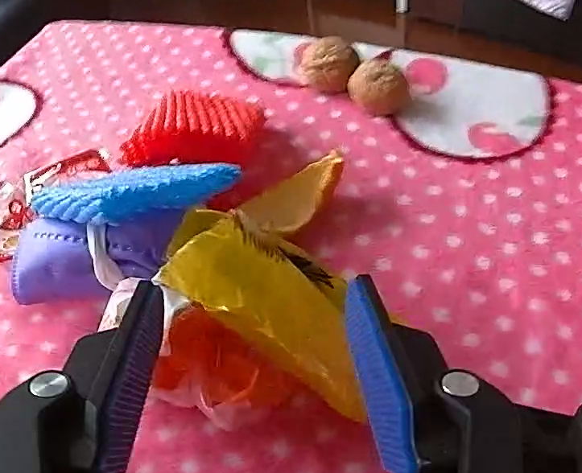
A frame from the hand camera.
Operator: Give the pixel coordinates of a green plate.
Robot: I don't see the green plate anywhere in the frame.
Operator: Find a crumpled yellow plastic wrapper. Give the pixel, then the depth in cm.
Robot: [268, 294], 14.5 centimeters
Operator: Need depth of the surface at [380, 414] from the camera.
Robot: 8.9 centimeters
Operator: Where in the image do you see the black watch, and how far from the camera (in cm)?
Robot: I don't see a black watch.
